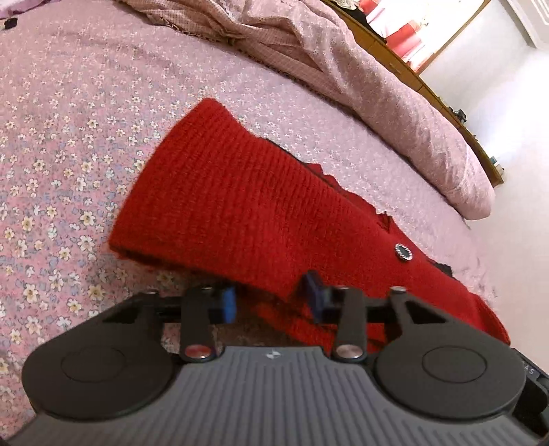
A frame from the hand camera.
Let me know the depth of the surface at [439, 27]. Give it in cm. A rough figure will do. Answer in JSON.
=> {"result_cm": 161}
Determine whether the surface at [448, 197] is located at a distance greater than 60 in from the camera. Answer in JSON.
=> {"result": false}
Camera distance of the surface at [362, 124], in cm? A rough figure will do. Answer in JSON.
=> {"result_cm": 62}
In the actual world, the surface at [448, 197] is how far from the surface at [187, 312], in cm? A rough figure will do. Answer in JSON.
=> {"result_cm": 89}
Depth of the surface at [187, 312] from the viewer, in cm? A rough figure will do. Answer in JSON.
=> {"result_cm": 8}
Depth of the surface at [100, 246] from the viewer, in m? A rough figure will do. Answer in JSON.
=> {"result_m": 0.14}
